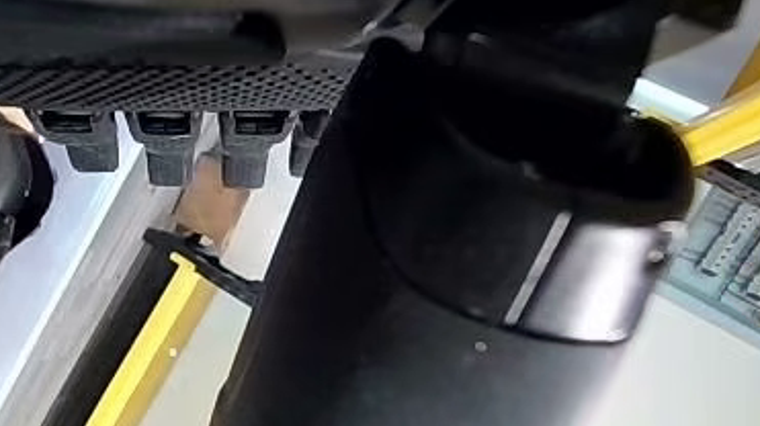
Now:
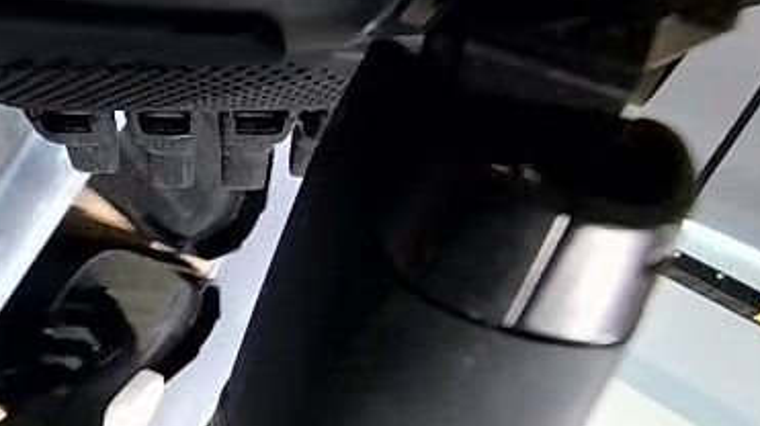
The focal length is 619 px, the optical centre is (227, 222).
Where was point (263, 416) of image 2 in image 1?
on the gripper
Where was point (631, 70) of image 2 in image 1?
on the gripper
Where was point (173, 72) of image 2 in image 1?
on the gripper
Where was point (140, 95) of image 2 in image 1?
on the gripper
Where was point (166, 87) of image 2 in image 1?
on the gripper
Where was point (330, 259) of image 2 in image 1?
on the gripper
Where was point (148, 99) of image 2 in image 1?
on the gripper
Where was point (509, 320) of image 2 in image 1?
on the gripper
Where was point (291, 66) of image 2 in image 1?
on the gripper
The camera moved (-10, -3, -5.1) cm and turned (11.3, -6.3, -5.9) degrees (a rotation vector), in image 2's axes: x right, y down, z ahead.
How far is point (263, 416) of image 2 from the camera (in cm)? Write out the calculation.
In image 1: it moves with the camera, so can't triangulate
Depth by eye ≈ 7.5 cm
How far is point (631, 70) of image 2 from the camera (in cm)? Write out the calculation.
In image 1: it moves with the camera, so can't triangulate
Depth by eye ≈ 5.2 cm
